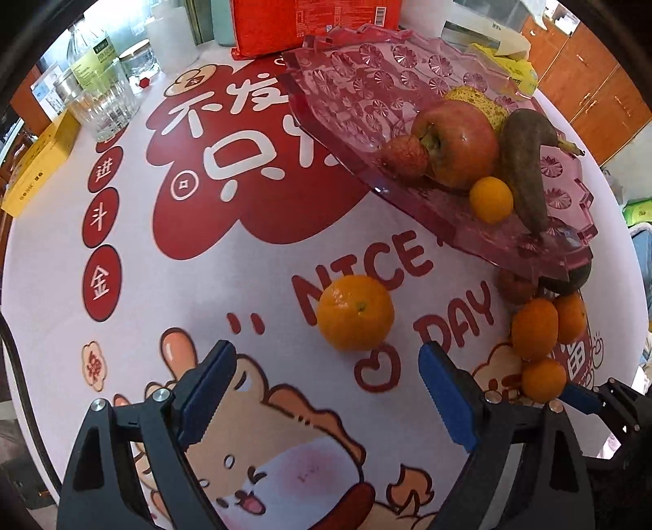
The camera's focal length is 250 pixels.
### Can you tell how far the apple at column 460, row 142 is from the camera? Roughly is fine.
5 inches

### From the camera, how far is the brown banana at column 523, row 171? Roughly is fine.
5 inches

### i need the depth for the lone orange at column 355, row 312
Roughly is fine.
5 inches

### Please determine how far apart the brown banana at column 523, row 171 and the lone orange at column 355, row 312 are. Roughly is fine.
6 inches

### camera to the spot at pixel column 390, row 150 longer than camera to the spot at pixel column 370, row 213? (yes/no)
No

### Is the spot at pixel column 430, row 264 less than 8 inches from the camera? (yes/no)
Yes

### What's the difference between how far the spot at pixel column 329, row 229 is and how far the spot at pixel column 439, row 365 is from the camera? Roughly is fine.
3 inches

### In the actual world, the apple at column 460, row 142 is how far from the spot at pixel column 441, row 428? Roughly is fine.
7 inches

